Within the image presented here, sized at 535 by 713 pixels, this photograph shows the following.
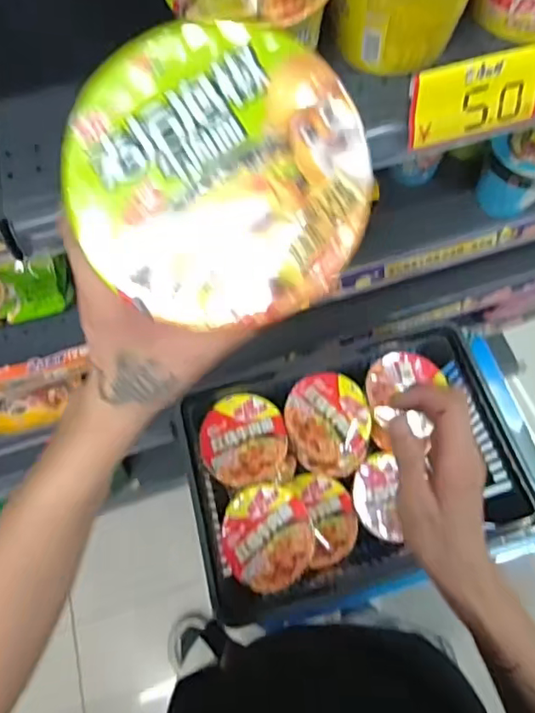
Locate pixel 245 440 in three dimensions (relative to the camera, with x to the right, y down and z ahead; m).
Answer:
(-0.035, 0.122, 0.877)

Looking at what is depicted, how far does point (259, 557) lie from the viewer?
0.828 metres

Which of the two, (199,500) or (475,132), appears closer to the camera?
(475,132)

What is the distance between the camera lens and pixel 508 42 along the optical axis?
483 millimetres

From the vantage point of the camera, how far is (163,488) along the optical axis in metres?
1.466

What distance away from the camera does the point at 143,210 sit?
0.746 feet

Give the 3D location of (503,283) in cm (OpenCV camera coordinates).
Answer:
(44.2, -14.3, 100.9)

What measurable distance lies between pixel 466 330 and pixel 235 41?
106.1cm

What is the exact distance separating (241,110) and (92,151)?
2.68 inches

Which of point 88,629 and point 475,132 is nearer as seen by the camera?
point 475,132

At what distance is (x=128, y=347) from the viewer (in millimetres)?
297

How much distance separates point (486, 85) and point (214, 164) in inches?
13.30

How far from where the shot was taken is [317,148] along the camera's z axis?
8.87 inches

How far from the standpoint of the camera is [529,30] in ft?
1.536

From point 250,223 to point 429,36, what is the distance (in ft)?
1.088

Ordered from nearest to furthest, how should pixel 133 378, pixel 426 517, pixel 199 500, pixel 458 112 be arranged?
pixel 133 378, pixel 426 517, pixel 458 112, pixel 199 500

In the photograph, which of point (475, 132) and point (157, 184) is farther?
point (475, 132)

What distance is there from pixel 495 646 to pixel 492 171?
55.1 cm

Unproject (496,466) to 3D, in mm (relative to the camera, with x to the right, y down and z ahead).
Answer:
(343, 155, 861)

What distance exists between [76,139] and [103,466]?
19.8cm

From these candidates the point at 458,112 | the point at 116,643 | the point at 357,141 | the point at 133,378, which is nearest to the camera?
the point at 357,141

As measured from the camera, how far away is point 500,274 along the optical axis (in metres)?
1.017

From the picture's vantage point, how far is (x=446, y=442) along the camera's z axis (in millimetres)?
409
